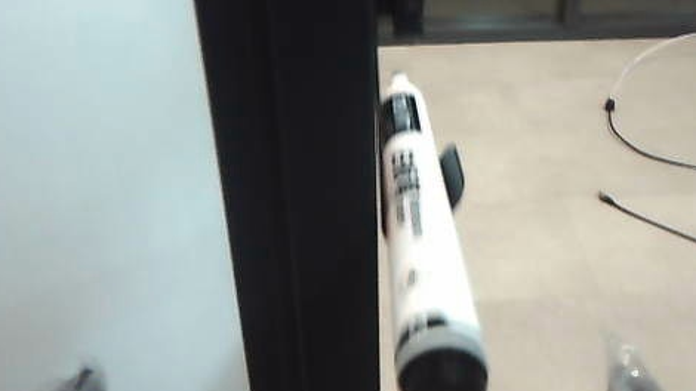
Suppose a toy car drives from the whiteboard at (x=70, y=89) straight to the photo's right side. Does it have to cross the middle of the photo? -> Yes
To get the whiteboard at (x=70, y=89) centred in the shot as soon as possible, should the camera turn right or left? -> Left
